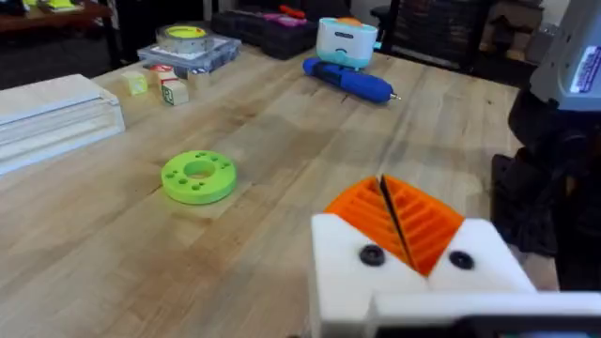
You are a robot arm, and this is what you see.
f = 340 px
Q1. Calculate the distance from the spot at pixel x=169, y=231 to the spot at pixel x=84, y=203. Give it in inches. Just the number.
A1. 4.3

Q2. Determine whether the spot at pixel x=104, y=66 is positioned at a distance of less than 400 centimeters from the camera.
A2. yes

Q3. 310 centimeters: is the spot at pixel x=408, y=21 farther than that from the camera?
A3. no

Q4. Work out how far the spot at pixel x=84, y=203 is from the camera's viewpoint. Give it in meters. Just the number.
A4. 0.382

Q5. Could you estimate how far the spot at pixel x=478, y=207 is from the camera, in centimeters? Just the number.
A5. 45.0

